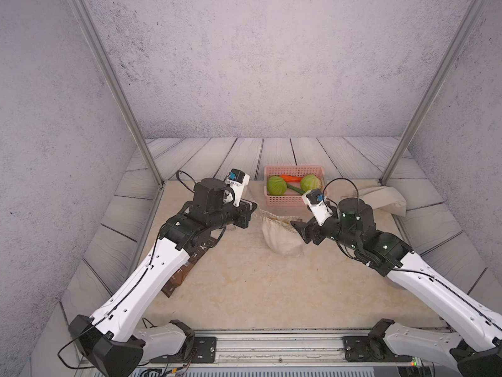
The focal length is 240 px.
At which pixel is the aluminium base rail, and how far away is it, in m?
(241, 348), 0.758 m
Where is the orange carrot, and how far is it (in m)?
(287, 178), 1.220 m
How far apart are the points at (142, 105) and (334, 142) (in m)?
0.844
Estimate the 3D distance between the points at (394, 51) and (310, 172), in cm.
58.1
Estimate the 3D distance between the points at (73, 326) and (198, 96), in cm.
82.8
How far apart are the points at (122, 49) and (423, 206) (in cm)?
128.7
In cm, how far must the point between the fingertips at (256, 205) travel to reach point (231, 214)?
12.6
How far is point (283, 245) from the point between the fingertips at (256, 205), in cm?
20.8
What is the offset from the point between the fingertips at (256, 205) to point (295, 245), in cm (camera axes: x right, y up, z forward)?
13.1, -14.1, 11.7
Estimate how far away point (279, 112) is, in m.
0.990
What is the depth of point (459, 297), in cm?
42.8
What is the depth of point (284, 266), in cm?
93.3
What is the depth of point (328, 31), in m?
0.778
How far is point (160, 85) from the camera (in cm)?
90.9
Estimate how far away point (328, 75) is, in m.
0.881
